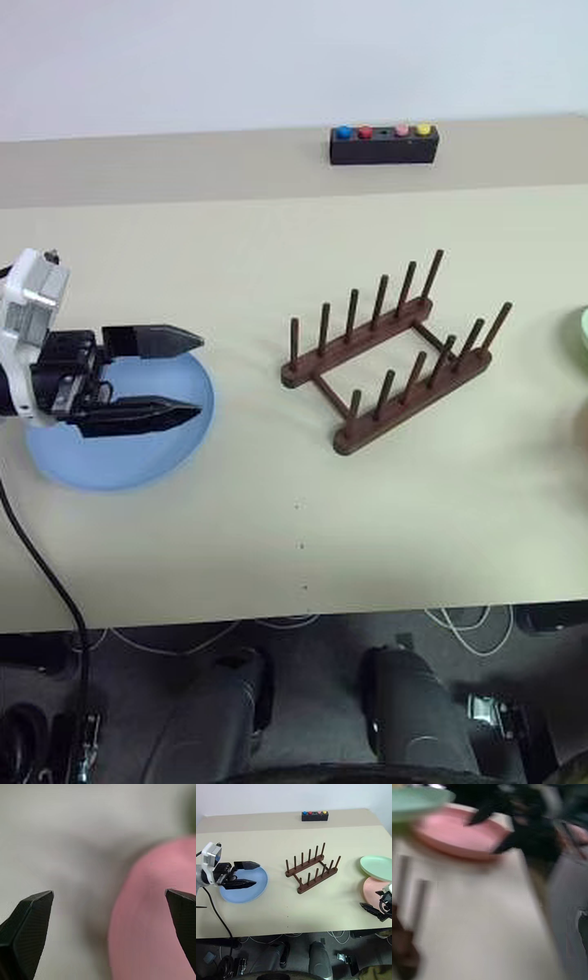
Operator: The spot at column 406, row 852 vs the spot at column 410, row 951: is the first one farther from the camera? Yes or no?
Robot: Yes
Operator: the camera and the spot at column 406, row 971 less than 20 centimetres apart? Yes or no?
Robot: No
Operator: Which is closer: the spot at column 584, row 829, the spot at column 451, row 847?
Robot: The spot at column 451, row 847
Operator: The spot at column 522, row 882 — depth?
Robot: 50.4 centimetres
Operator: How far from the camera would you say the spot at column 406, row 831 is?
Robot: 54.2 centimetres
